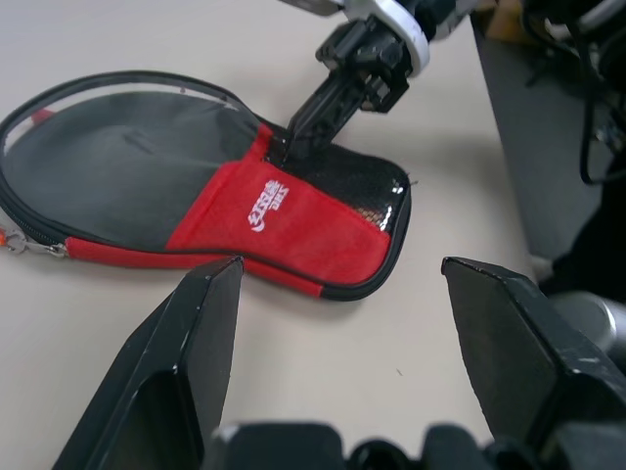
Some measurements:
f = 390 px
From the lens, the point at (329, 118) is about 24.6 centimetres away.
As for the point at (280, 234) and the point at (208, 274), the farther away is the point at (280, 234).
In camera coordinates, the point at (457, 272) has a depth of 9.6 centimetres.
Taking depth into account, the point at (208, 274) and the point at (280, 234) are 15.3 centimetres apart.
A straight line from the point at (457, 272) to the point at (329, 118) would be 17.3 centimetres long.
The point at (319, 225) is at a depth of 24.1 centimetres.
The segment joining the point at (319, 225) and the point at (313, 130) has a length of 6.3 centimetres.
